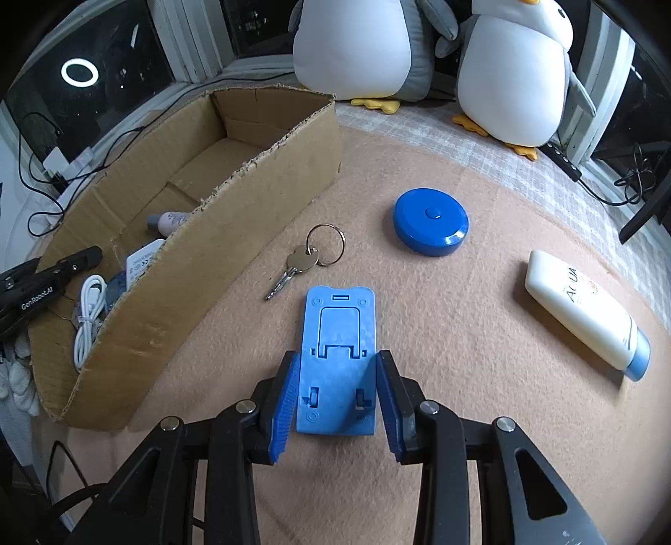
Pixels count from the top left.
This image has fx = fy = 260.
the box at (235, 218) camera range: 11.6 cm
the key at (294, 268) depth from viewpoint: 15.3 cm
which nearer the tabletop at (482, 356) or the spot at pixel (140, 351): The spot at pixel (140, 351)
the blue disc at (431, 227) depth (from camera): 14.6 cm
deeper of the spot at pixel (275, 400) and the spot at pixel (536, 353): The spot at pixel (536, 353)
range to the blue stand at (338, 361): 12.0 cm
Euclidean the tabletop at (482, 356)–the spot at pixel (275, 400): 11.2 cm
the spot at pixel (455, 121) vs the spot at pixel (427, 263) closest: The spot at pixel (427, 263)
